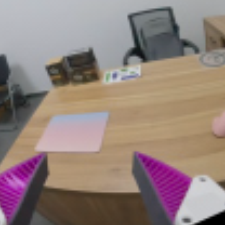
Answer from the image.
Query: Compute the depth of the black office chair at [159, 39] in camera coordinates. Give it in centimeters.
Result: 144.8cm
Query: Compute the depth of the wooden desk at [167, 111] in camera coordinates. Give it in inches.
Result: 26.5in
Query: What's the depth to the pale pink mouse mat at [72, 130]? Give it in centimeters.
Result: 71.3cm
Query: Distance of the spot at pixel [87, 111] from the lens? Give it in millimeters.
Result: 800mm
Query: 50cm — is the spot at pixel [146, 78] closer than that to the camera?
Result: No
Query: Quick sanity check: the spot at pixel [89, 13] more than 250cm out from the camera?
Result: No
